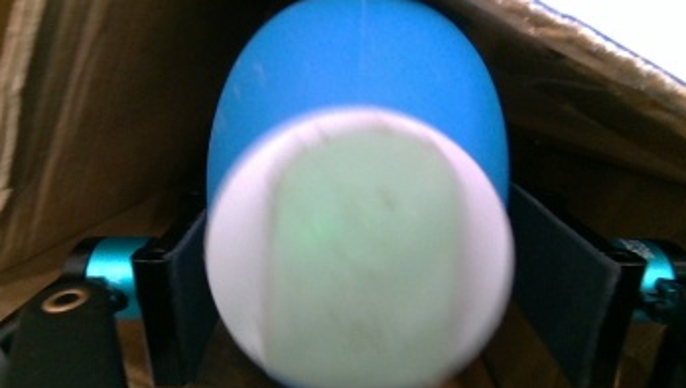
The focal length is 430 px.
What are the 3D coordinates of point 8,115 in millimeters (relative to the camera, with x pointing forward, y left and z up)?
(75, 60, 14)

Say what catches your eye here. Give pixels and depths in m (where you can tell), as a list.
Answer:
- bottle [359,83]
- white cap [359,260]: 0.062 m

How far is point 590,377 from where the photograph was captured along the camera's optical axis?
0.08 metres

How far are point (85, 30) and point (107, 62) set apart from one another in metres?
0.01

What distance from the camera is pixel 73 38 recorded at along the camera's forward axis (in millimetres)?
82

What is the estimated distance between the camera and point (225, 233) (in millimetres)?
62

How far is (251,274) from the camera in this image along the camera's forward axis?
0.207ft

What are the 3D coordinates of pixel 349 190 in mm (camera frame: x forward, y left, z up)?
(61, -1, 1)

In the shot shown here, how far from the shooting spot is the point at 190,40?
0.13 m

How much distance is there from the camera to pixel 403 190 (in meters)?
0.06

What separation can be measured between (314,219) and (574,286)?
0.05 metres

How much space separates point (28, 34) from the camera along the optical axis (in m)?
0.07

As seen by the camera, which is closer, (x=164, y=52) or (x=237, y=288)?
(x=237, y=288)

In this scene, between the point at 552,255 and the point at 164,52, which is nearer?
the point at 552,255

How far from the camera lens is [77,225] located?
0.12 metres

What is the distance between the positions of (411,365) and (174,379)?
0.04m

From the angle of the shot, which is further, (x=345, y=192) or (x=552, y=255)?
(x=552, y=255)
